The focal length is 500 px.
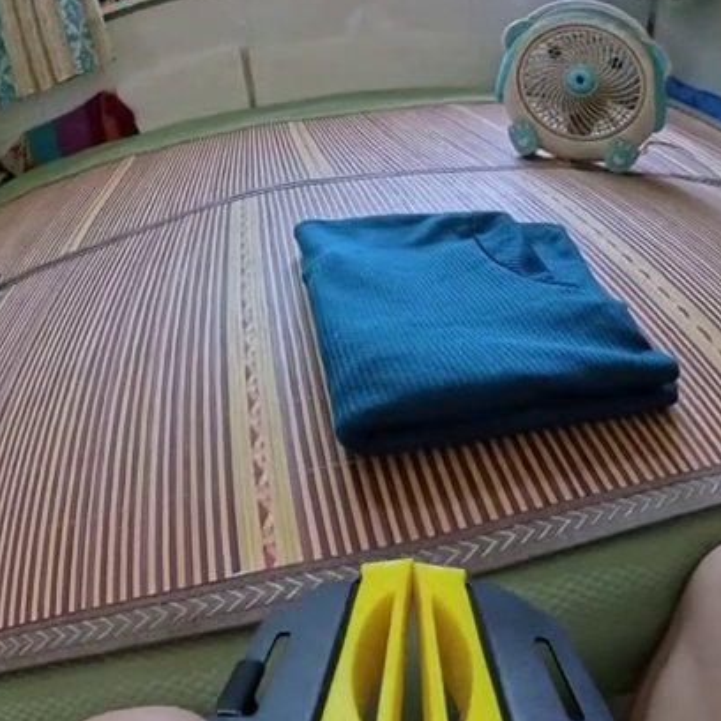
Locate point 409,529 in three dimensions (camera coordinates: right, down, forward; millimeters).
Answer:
(40, 139, 398)

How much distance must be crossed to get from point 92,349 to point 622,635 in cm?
73.1

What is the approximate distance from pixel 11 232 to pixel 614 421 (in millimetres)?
1647

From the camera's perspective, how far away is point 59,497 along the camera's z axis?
0.45 meters

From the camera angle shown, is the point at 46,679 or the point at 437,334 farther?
the point at 437,334

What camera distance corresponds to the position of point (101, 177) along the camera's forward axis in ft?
5.20

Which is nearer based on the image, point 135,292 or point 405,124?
point 135,292

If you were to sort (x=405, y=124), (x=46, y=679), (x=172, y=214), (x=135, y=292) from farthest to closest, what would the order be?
(x=405, y=124), (x=172, y=214), (x=135, y=292), (x=46, y=679)

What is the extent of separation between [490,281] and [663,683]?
483 mm

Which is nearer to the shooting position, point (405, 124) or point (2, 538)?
point (2, 538)

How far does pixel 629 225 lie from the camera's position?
830 millimetres

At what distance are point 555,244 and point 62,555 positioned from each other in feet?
2.40

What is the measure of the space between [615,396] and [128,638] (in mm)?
492

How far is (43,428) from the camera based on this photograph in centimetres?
54.2

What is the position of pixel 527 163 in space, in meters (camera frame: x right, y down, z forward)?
(0.370, -0.489, 1.146)

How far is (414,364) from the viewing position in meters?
0.45

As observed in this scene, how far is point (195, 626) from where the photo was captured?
33.8 centimetres

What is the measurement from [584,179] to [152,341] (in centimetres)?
93.0

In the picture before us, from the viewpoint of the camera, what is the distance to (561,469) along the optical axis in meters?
0.42

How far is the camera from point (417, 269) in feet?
2.14

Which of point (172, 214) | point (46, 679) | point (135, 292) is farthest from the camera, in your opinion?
point (172, 214)

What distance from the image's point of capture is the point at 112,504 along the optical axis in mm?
439

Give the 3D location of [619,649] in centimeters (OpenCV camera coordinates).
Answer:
(23.9, 24.2, 35.1)
